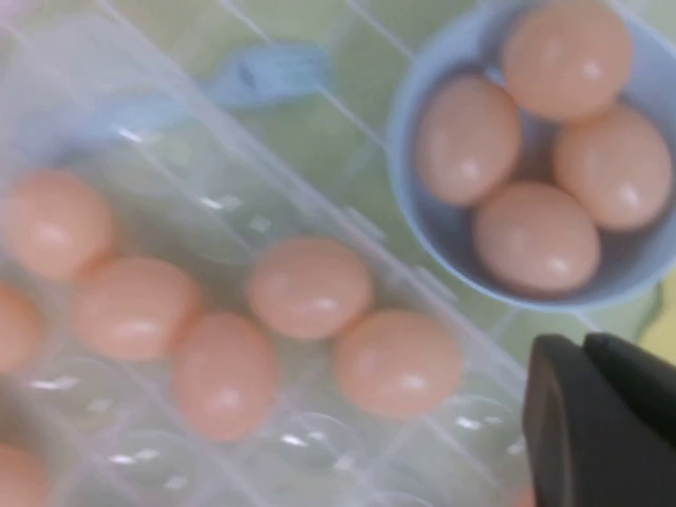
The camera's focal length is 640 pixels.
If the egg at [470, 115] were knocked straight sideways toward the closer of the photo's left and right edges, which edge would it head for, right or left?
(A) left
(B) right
(B) right

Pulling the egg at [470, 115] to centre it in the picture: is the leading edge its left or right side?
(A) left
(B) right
(A) left

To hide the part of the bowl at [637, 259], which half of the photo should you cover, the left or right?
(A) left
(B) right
(B) right

